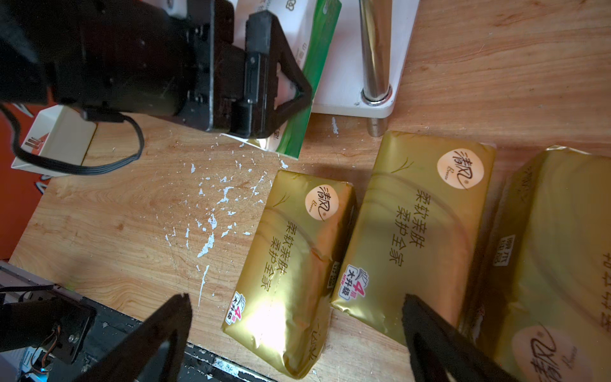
How far forward is the outer gold pack at column 278, row 313, measured from the fingertips along where the gripper points?
A: 1.4in B: 2.0in
-> B: 2.0in
fingertips to the gold tissue pack at column 542, row 321, forward component along the gripper's axis only?
A: 0.7in B: 1.2in
-> A: 0.7in
Report the horizontal and vertical correction that brings the gripper in line with the gold tissue pack at column 542, row 321.
A: 5.6in to the right, then 1.4in up B: 5.6in to the right, then 1.4in down C: 5.6in to the left, then 1.4in up D: 5.6in to the left, then 1.4in down
-> B: 5.6in to the right, then 1.4in down
My hand camera: how far up or down to the outer gold pack at column 278, row 313 from my aim?
A: 3.0in up B: 3.0in down
-> B: 3.0in down
How big is the sideways gap from the hand to the outer gold pack at column 278, row 313, and which way?
-> 0.7in to the left
